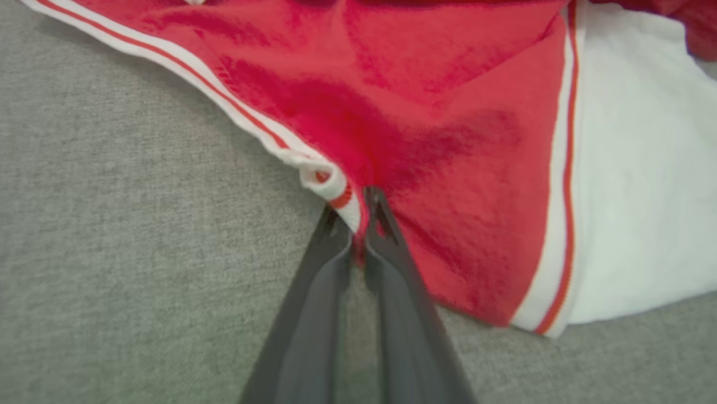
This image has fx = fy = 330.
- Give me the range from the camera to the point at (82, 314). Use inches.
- 3 in
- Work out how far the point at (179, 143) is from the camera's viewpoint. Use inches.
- 4 in
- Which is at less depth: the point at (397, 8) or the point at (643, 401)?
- The point at (643, 401)
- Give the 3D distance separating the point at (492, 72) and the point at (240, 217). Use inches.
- 4 in
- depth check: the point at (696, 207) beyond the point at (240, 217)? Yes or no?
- Yes
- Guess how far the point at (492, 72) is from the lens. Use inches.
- 4 in
